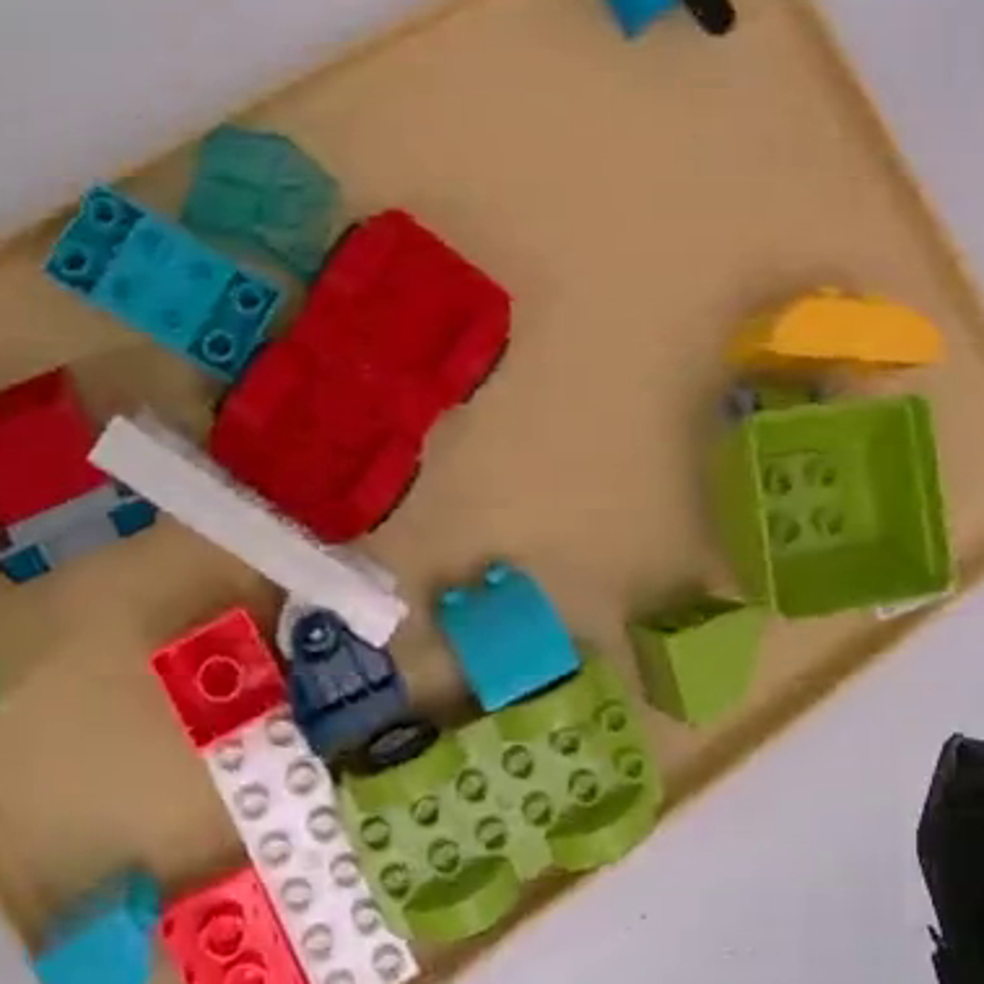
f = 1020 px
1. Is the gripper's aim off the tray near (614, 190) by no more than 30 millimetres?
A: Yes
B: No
B: No
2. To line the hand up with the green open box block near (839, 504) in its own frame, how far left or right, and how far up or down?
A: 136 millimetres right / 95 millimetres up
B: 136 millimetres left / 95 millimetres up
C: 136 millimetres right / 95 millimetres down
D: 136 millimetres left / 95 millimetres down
C: 136 millimetres right / 95 millimetres down
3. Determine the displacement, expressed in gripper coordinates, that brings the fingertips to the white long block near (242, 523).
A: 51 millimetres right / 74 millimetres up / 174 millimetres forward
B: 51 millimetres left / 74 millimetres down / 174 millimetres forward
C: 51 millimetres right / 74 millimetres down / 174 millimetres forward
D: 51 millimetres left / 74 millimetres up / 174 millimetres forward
B: 51 millimetres left / 74 millimetres down / 174 millimetres forward
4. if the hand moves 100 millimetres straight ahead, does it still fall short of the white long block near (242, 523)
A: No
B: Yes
B: Yes
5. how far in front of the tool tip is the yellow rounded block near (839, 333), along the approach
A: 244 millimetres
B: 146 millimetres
A: 244 millimetres
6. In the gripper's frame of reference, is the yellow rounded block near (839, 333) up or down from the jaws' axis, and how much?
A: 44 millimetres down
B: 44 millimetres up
A: 44 millimetres down
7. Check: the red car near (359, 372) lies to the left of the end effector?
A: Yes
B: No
A: Yes
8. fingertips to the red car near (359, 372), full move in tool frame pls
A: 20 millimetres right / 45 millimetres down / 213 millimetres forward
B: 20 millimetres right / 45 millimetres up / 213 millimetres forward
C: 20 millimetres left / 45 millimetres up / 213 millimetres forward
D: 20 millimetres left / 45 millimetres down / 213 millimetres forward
D: 20 millimetres left / 45 millimetres down / 213 millimetres forward
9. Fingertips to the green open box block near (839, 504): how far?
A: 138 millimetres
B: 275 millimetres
B: 275 millimetres
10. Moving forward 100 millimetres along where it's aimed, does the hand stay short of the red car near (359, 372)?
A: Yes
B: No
A: Yes
